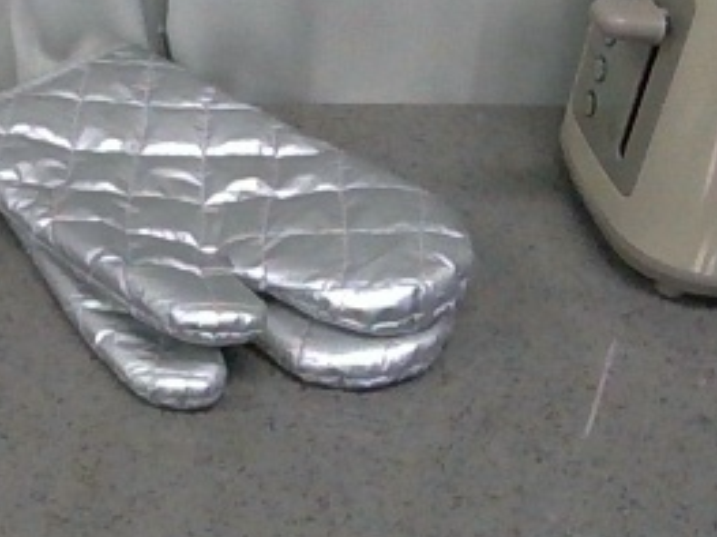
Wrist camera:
what depth is the quilted silver oven mitts at (211, 222) at
Roughly is fine.

0.53m

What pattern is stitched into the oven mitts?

The oven mitts have a quilted pattern of stitched diamond or square shapes.

Find the distance between the surface at (31, 333) and the camera. Roughly is fine.

0.50m

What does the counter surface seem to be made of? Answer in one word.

Stone

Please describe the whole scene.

A pair of shiny silver oven mitts lies stacked on a grey speckled countertop. A beige toaster is partly visible at the right edge, and there is a pale backdrop behind. A thin light streak marks the surface near the toaster.

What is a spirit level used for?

Checking whether a surface is level

is the camera less than 1m away from the surface at (579, 284)

yes

